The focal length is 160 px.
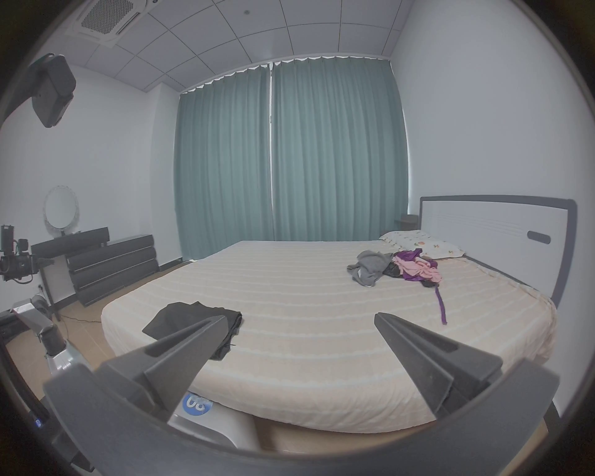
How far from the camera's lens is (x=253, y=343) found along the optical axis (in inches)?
15.09

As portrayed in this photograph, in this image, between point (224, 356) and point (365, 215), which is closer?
point (224, 356)

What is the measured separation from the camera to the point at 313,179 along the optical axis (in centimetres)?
183.4

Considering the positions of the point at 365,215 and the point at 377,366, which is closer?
the point at 377,366

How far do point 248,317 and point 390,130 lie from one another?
91.25 inches

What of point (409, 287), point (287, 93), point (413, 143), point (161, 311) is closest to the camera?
point (161, 311)

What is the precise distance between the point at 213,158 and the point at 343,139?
1.752m

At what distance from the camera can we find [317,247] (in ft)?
4.622

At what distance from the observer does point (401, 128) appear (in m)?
1.529

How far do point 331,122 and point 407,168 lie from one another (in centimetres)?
107.7

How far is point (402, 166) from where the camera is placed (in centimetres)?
164.5

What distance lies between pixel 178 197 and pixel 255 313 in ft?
8.275

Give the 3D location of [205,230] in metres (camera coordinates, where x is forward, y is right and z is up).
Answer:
(2.208, -1.360, 0.117)

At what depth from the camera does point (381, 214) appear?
5.987 feet

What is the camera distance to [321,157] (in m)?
1.765

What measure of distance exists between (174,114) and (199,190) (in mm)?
1441

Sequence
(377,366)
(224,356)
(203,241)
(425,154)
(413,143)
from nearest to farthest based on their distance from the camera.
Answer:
(377,366), (224,356), (425,154), (413,143), (203,241)

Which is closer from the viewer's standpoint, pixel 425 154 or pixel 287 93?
pixel 425 154

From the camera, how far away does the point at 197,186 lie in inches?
81.94

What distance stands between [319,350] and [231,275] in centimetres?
63.7

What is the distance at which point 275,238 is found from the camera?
2.043 metres

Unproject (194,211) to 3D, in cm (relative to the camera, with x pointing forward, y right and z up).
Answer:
(217.0, -156.0, 40.5)

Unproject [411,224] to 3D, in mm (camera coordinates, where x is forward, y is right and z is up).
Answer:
(1535, 1252, 150)
